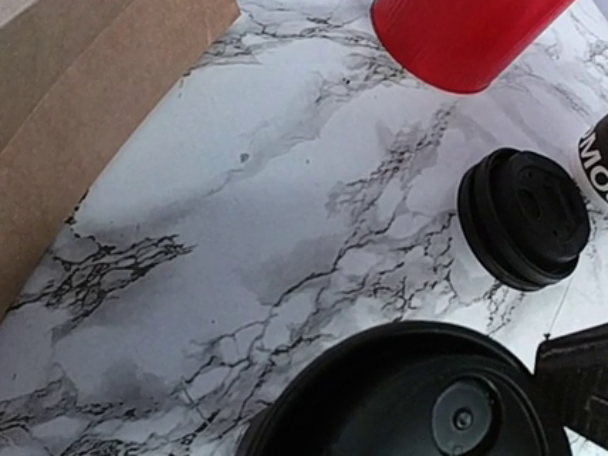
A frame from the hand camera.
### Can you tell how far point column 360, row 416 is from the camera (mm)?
85

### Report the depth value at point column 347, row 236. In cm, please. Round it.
24

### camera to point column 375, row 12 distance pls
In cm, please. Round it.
31

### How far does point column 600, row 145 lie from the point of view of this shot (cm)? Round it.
30

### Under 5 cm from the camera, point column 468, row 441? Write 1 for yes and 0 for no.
0

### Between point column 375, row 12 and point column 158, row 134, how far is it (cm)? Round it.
18

